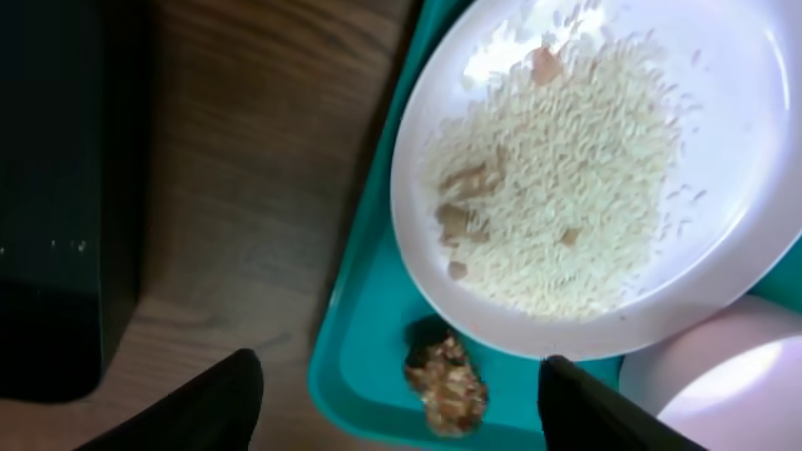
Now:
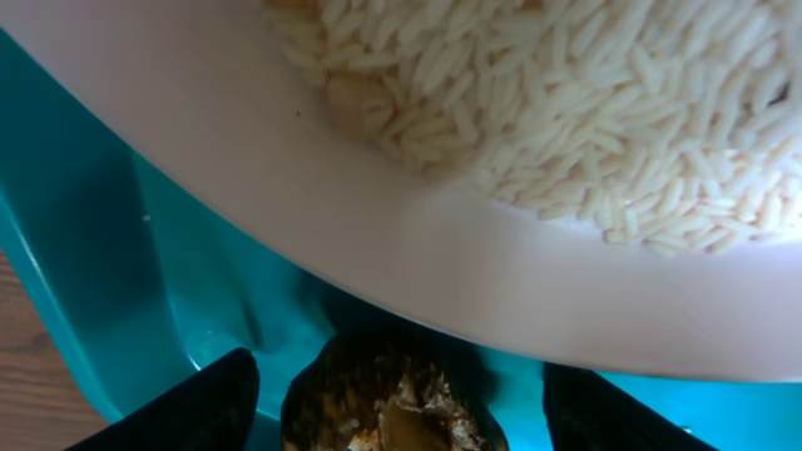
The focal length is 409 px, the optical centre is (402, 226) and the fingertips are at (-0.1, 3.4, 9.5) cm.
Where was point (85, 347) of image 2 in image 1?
[326, 350]
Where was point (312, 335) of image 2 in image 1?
[397, 363]
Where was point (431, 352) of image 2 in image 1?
[455, 337]
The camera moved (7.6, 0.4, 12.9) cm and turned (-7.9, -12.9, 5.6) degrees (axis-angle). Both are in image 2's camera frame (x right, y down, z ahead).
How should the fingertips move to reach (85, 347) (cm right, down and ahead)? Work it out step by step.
In image 1: (326, 350)
Lens distortion: small
Corrected for the turn = (326, 350) rotated by (7.9, 12.9, -5.6) degrees = (429, 291)
Disparity in x = 429 - 85 = 344 px
Pixels from centre = 429 - 402 = 27 px
Depth = (focal length * move right - pixels from centre * move ahead) / disparity = (409 * 7.6 - 27 * 12.9) / 344 = (3108.4 - 348.3) / 344 = 2760.1 / 344 = 8.0 cm
Right of the camera = (x - centre x) * depth / focal length = (85 - 402) * 8.0 / 409 = -6.2 cm
Down from the camera = (y - centre y) * depth / focal length = (347 - 226) * 8.0 / 409 = 2.4 cm
Offset = (right, down, depth) - fingertips = (-6.2, 2.4, 8.0) - (-0.1, 3.4, 9.5) = (-6.1, -1.0, -1.5) cm
If I closed now, would that point be between the fingertips? no
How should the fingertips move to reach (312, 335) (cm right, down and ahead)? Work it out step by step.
In image 1: (397, 363)
Lens distortion: small
Corrected for the turn = (397, 363) rotated by (7.9, 12.9, -5.6) degrees = (500, 301)
Disparity in x = 500 - 312 = 188 px
Pixels from centre = 500 - 402 = 98 px
Depth = (focal length * move right - pixels from centre * move ahead) / disparity = (409 * 7.6 - 98 * 12.9) / 188 = (3108.4 - 1264.2) / 188 = 1844.2 / 188 = 9.8 cm
Right of the camera = (x - centre x) * depth / focal length = (312 - 402) * 9.8 / 409 = -2.2 cm
Down from the camera = (y - centre y) * depth / focal length = (335 - 226) * 9.8 / 409 = 2.6 cm
Offset = (right, down, depth) - fingertips = (-2.2, 2.6, 9.8) - (-0.1, 3.4, 9.5) = (-2.1, -0.8, 0.3) cm
If I closed now, would that point be between the fingertips? maybe
